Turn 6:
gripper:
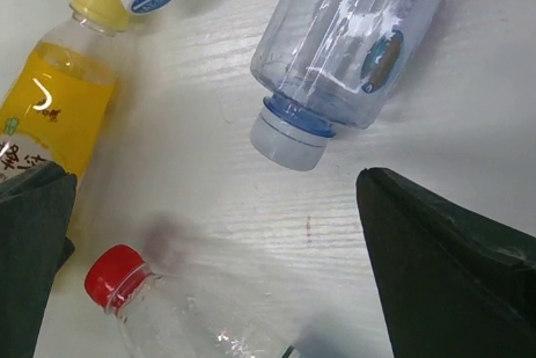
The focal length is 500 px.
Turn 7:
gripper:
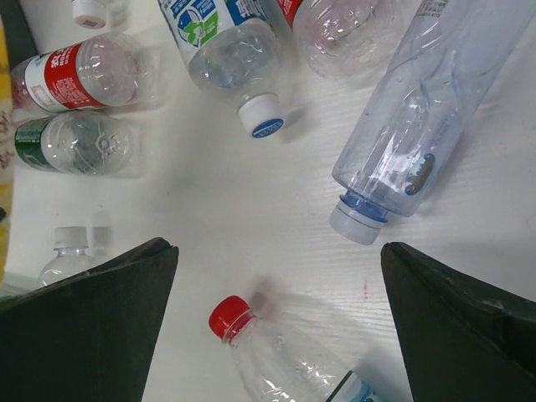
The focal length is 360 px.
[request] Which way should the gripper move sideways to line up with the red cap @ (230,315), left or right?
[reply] left
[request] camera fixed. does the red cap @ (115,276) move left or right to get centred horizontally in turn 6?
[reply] right
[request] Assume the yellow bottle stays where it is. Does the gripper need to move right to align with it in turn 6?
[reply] no
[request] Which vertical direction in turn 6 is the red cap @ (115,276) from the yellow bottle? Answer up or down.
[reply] down
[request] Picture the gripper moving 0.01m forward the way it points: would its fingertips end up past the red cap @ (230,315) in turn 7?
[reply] no
